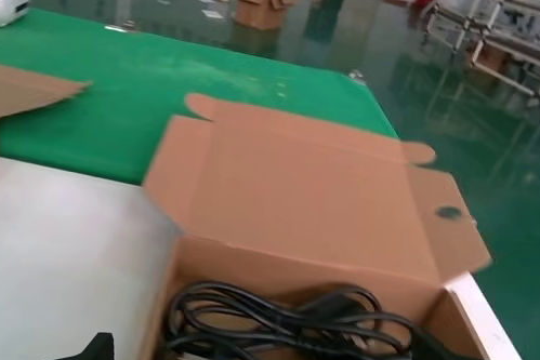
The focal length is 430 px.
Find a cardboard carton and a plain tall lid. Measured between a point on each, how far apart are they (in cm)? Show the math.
Cardboard carton: at (265, 1), depth: about 349.8 cm
Plain tall lid: at (253, 177), depth: about 42.0 cm
Difference across the image: about 144.9 cm
Depth difference = 349.8 - 42.0 = 307.8 cm
Total distance = sqrt(difference across the image^2 + depth difference^2) = sqrt(144.9^2 + 307.8^2) = 340.2 cm
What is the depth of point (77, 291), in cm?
34.7
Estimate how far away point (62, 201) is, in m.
0.439
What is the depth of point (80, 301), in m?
0.340
